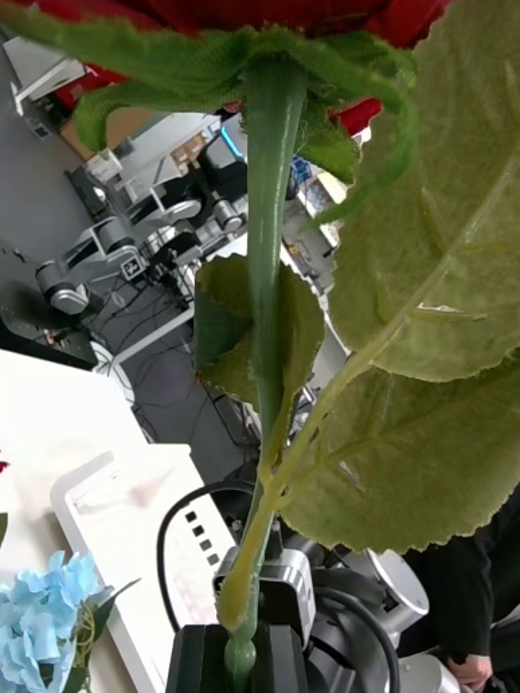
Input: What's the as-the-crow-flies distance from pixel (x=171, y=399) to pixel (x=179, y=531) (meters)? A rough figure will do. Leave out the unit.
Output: 2.9
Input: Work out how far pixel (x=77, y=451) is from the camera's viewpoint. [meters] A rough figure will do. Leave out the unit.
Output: 0.8
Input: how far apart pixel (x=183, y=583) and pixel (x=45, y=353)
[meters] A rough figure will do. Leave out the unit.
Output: 1.7
